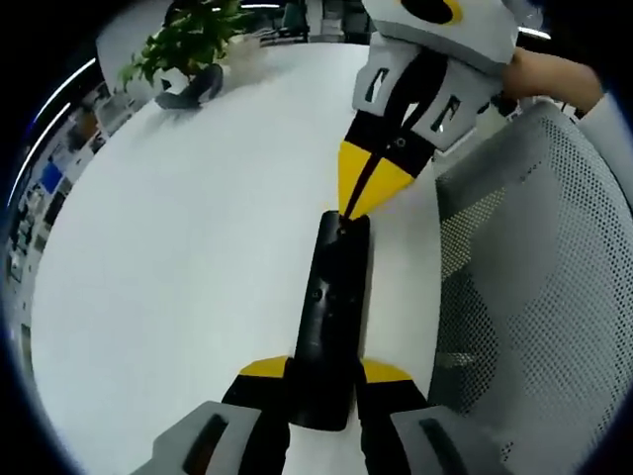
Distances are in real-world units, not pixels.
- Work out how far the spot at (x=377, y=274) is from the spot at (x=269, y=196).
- 0.121 meters
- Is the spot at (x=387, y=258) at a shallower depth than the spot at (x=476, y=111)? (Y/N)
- N
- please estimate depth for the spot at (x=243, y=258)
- 0.161 meters
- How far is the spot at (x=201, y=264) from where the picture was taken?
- 0.158 meters
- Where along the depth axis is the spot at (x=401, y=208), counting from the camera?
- 0.182 meters
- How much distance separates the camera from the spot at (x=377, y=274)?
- 0.155 meters
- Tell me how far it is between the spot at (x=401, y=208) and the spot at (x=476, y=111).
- 0.115 meters
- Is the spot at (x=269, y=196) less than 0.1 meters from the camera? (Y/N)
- N
